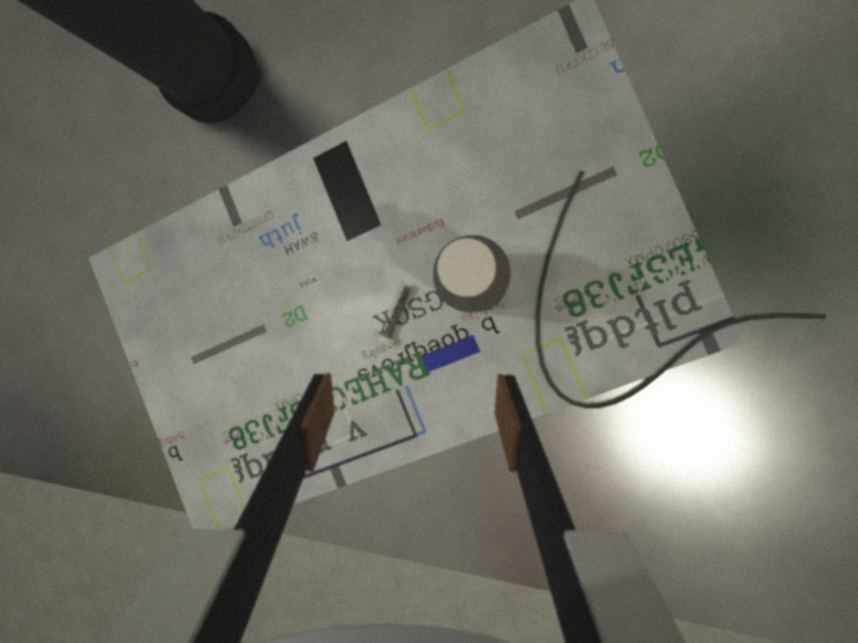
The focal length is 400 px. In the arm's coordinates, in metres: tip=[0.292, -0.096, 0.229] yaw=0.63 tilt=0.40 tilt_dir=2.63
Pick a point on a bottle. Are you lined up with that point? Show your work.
Bottle: pixel (471, 273)
Where the gripper would land: (456, 350)
Gap right in the picture ≈ 0.021 m
Gap up in the picture ≈ 0.054 m
Picture right, in the arm's axes = (cos(yaw), sin(yaw)) = (cos(0.63), sin(0.63)) = (0.808, 0.589)
Picture up, in the arm's axes = (-sin(yaw), cos(yaw)) = (-0.589, 0.808)
Move = gap right × picture right + gap up × picture up = 0.021 × (0.808, 0.589) + 0.054 × (-0.589, 0.808) = (-0.015, 0.056) m
New position = tip + move = (0.292, -0.096) + (-0.015, 0.056) = (0.277, -0.040) m
Length of the move = √((-0.015)² + 0.056²) = 0.058 m
Lined up (within 0.02 m)? 0.058 ≥ 0.02, so no
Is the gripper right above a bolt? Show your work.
Bolt: pixel (394, 318)
Where the gripper would land: (456, 350)
Gap right in the picture ≈ -0.052 m
Gap up in the picture ≈ 0.028 m
Picture right, in the arm's axes = (cos(yaw), sin(yaw)) = (cos(0.63), sin(0.63)) = (0.808, 0.589)
Picture up, in the arm's axes = (-sin(yaw), cos(yaw)) = (-0.589, 0.808)
Move = gap right × picture right + gap up × picture up = -0.052 × (0.808, 0.589) + 0.028 × (-0.589, 0.808) = (-0.059, -0.008) m
New position = tip + move = (0.292, -0.096) + (-0.059, -0.008) = (0.233, -0.104) m
Length of the move = √((-0.059)² + (-0.008)²) = 0.060 m
Lined up (within 0.02 m)? 0.060 ≥ 0.02, so no
